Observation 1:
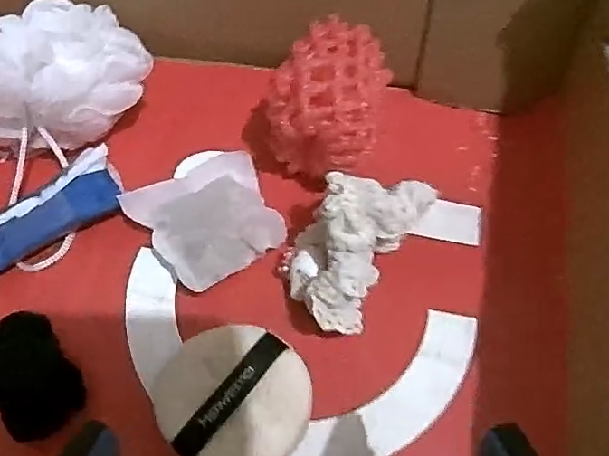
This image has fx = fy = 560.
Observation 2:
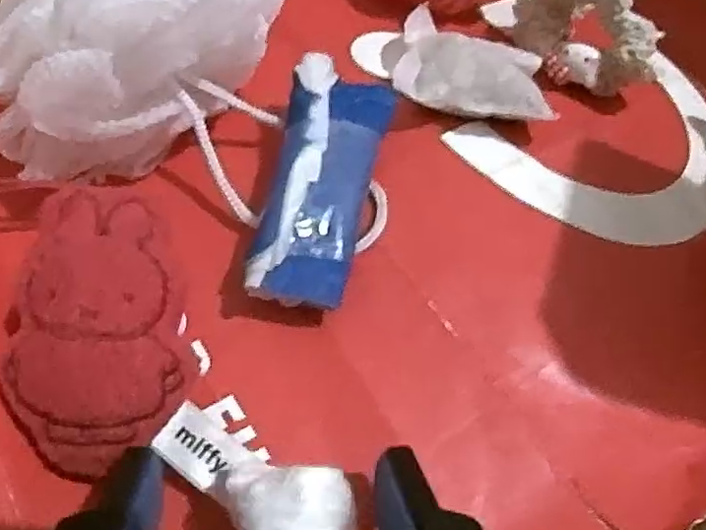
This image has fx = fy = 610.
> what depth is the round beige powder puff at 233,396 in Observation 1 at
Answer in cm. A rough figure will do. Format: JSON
{"result_cm": 18}
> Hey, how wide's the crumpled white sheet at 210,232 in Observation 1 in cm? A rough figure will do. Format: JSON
{"result_cm": 5}
